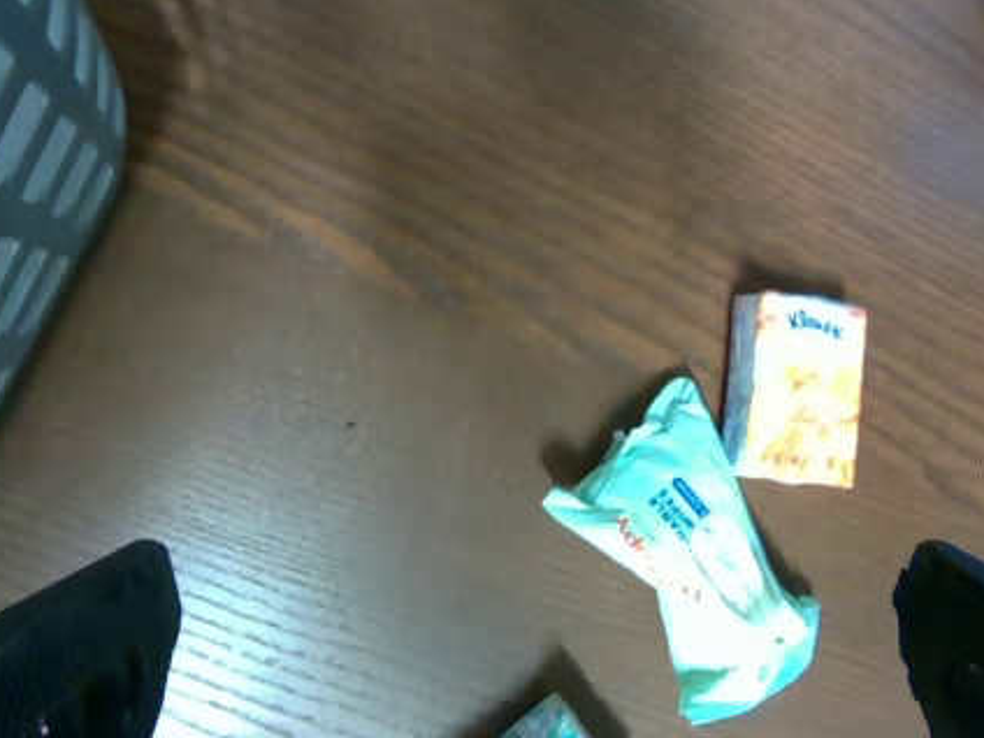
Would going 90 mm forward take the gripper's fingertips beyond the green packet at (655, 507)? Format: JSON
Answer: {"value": false}
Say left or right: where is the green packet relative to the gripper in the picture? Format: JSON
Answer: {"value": "right"}
